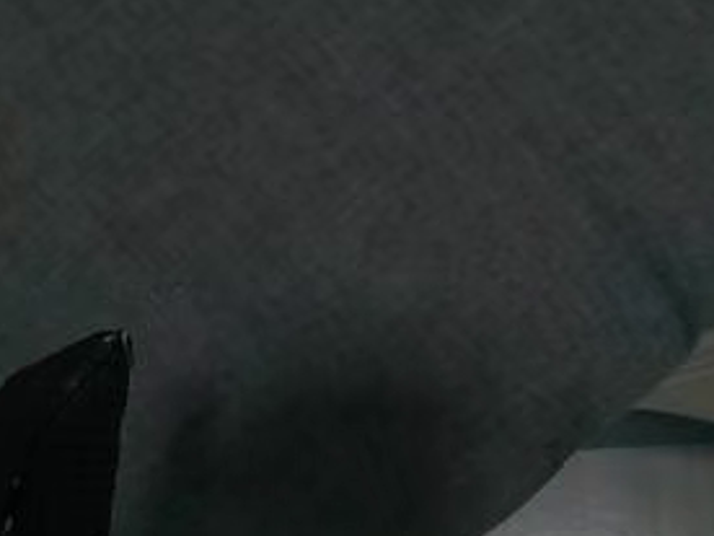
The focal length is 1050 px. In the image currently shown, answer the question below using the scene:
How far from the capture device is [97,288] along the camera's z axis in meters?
0.21

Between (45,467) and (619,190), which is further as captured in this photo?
(619,190)

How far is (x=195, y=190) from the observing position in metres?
0.21

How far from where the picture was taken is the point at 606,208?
215 mm

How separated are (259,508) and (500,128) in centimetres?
9.1

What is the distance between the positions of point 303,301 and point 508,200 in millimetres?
46

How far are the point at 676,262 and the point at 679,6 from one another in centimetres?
6.0

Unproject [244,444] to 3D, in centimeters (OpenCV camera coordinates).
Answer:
(-2.2, 3.4, 20.6)

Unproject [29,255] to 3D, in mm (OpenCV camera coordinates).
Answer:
(-67, -3, 216)

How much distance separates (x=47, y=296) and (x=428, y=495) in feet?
0.28

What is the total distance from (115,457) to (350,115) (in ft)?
0.40

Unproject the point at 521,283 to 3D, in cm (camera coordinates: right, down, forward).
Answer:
(3.2, 0.3, 21.0)

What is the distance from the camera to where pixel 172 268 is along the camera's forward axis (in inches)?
8.30

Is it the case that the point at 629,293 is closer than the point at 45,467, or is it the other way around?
the point at 45,467

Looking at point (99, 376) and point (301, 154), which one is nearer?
point (99, 376)

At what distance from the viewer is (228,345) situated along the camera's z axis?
8.15 inches

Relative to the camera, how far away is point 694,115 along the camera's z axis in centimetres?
22.4

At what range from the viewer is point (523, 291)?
210 millimetres

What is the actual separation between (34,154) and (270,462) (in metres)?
0.08

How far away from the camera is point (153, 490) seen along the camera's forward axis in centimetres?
20.5

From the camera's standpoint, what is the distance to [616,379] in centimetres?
21.1
